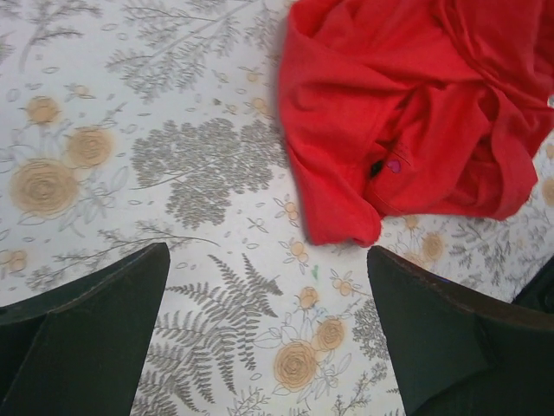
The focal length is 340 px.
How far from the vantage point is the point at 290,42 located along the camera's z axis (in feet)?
0.930

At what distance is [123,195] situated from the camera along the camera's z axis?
0.827 ft

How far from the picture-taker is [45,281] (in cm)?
22.9

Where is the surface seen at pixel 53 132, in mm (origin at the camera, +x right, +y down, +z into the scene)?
(-155, -56, 239)

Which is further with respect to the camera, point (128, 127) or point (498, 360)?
point (128, 127)

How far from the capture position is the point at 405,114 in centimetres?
31.6

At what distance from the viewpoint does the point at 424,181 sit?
1.044 ft

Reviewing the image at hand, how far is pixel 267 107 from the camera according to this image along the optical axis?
0.988ft

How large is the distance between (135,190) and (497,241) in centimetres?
39.3

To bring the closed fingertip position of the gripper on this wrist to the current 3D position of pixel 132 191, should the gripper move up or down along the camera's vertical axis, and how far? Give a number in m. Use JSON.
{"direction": "up", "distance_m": 0.032}

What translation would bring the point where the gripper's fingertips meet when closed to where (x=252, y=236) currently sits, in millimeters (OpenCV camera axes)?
(-14, 3, 135)

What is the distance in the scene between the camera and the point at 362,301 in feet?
1.038

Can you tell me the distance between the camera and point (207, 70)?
0.935ft

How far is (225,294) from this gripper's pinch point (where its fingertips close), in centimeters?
13.6

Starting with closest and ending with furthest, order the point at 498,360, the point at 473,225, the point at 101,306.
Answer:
the point at 498,360, the point at 101,306, the point at 473,225

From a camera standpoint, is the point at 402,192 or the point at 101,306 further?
the point at 402,192

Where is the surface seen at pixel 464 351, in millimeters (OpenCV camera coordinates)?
(44, 32, 76)

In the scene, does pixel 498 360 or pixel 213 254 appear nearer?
pixel 498 360

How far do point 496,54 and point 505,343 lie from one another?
13.25 inches

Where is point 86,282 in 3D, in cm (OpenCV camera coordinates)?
(-5.3, 2.1, 9.7)

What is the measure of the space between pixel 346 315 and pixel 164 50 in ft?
0.905

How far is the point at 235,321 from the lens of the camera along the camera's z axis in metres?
0.272

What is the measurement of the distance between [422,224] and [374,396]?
17.5cm

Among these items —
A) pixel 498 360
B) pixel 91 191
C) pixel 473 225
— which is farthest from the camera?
pixel 473 225

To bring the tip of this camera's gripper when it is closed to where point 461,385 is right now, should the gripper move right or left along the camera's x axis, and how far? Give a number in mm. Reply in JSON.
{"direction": "right", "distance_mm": 45}

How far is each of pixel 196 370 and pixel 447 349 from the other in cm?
21.9

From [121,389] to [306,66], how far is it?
0.849ft
